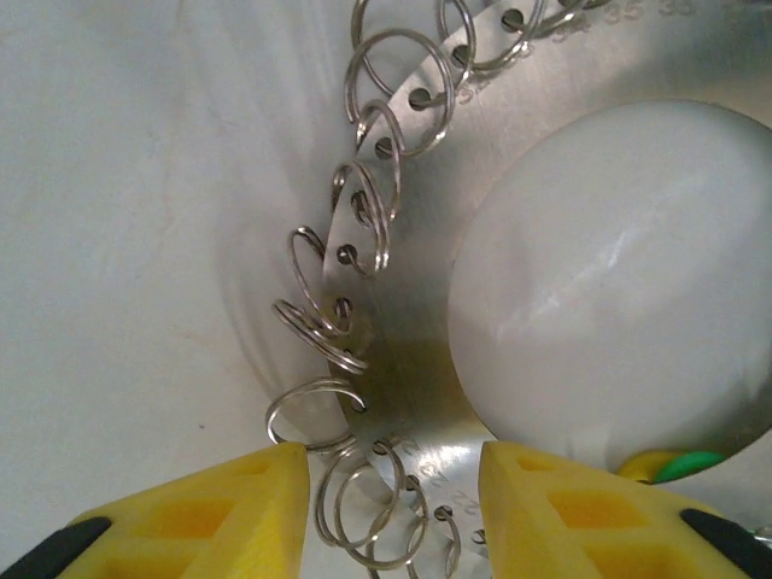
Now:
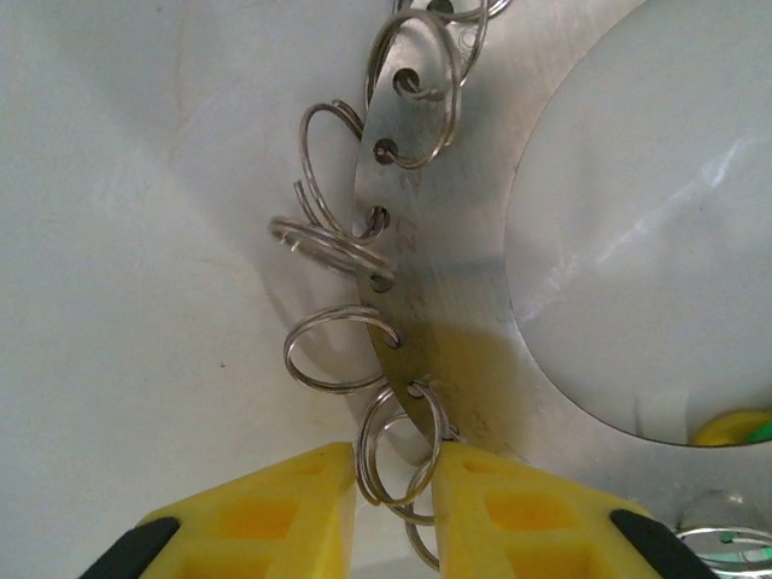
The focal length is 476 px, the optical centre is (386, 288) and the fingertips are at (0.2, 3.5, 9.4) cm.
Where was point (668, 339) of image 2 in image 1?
[585, 392]
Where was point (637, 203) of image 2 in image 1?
[550, 281]
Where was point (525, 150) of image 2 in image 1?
[458, 250]
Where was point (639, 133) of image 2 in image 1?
[548, 229]
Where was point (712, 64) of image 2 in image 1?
[600, 175]
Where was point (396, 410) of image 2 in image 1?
[358, 463]
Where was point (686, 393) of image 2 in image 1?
[606, 437]
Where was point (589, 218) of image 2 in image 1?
[512, 297]
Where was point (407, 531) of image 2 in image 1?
[369, 575]
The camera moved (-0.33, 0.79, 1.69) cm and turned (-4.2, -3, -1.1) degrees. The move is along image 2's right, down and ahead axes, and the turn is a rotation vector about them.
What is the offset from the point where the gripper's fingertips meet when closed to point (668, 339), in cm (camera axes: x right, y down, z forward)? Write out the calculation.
Same point in image 1: (585, 392)
Lens distortion: small
Without the rotation = (585, 392) rotated by (4.2, 3, 1.1) degrees = (610, 362)
Disparity in x = 610 - 668 = -58 px
Pixels from centre = 610 - 386 = 224 px
Depth = (focal length × move right - pixels from centre × move ahead) / disparity = (476 × (-0.33) - 224 × 1.69) / (-58) = (-157.08 - 378.56) / (-58) = -535.64 / (-58) = 9.2 cm
Right of the camera = (x - centre x) × depth / focal length = (668 - 386) × 9.2 / 476 = 5.5 cm
Down from the camera = (y - centre y) × depth / focal length = (339 - 288) × 9.2 / 476 = 1.0 cm
Offset = (right, down, depth) - fingertips = (5.5, 1.0, 9.2) - (0.2, 3.5, 9.4) = (5.3, -2.5, -0.2) cm
Would closing now pinch that exact spot? no
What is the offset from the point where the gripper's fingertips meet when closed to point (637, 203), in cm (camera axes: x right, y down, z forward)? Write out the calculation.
Same point in image 1: (550, 281)
Lens distortion: small
Without the rotation = (550, 281) rotated by (4.2, 3, 1.1) degrees = (580, 249)
Disparity in x = 580 - 637 = -57 px
Pixels from centre = 580 - 386 = 194 px
Depth = (focal length × move right - pixels from centre × move ahead) / disparity = (476 × (-0.33) - 194 × 1.69) / (-57) = (-157.08 - 327.86) / (-57) = -484.94 / (-57) = 8.5 cm
Right of the camera = (x - centre x) × depth / focal length = (637 - 386) × 8.5 / 476 = 4.5 cm
Down from the camera = (y - centre y) × depth / focal length = (203 - 288) × 8.5 / 476 = -1.5 cm
Offset = (right, down, depth) - fingertips = (4.5, -1.5, 8.5) - (0.2, 3.5, 9.4) = (4.3, -5.0, -0.9) cm
Would closing now pinch that exact spot? no
